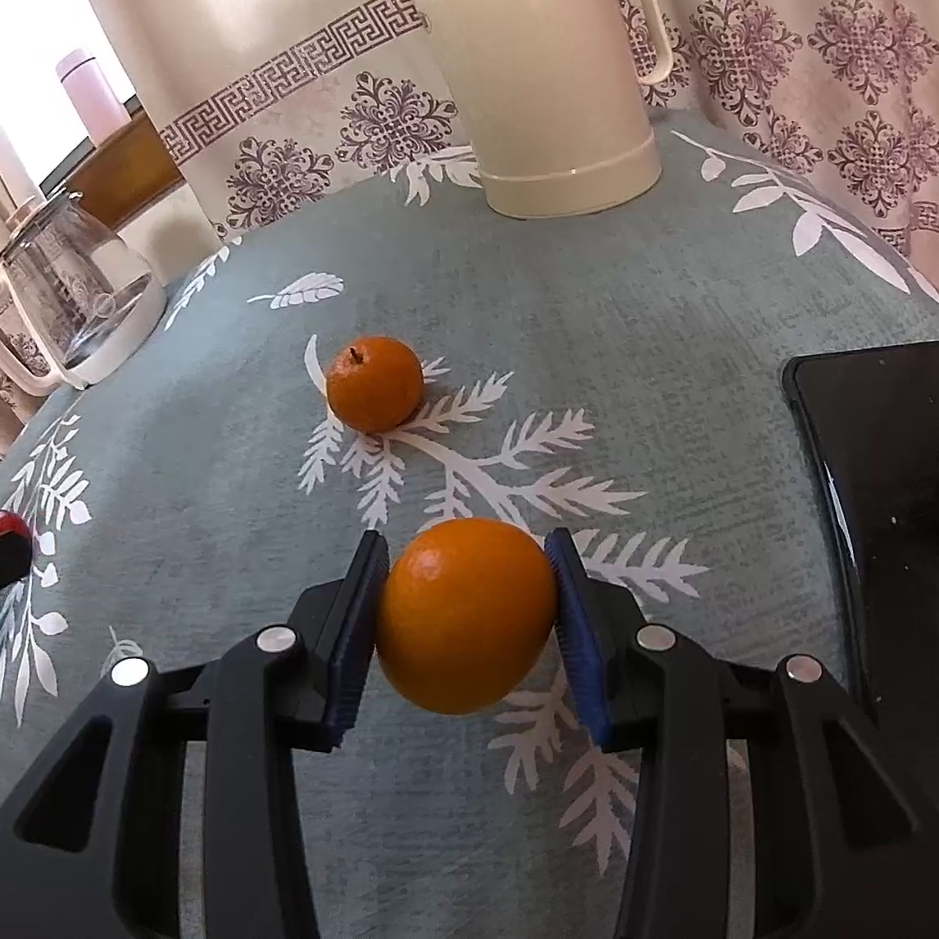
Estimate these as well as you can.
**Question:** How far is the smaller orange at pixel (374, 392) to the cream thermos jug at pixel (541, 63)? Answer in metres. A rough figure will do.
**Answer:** 0.20 m.

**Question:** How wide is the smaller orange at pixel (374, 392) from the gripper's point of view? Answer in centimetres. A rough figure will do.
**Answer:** 4 cm.

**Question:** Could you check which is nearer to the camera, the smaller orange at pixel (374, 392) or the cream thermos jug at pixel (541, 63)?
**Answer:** The smaller orange.

